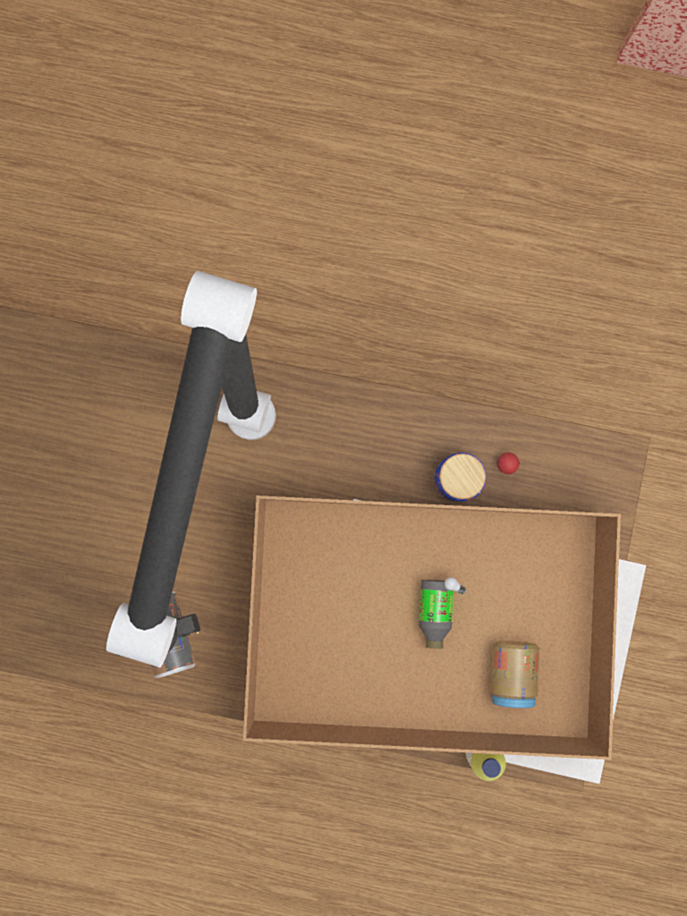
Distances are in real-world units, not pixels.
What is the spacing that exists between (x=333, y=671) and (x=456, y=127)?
1.567 metres

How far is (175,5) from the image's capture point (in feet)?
9.874

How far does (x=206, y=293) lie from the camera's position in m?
1.342

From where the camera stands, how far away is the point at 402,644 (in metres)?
2.071

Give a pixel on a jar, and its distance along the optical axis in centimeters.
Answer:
(514, 674), 198.7 centimeters

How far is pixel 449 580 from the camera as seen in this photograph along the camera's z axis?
200.5cm

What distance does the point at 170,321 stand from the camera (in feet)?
9.732

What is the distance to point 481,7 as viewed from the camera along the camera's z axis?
3.007 m

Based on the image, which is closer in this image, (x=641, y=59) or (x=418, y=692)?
(x=418, y=692)

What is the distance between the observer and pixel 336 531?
2.081 m

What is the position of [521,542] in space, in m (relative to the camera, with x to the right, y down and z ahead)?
(0.319, 0.151, 2.080)

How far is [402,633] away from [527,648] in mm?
225

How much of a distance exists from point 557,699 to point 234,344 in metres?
0.977

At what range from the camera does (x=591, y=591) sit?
2075 millimetres

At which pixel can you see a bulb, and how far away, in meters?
(454, 585), 2.004 meters

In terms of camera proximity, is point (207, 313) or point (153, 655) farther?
point (153, 655)

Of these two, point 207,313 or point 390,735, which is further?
point 390,735

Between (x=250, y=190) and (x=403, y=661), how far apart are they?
56.37 inches

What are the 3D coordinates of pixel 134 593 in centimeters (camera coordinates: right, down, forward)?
(-26.6, 17.3, 148.4)
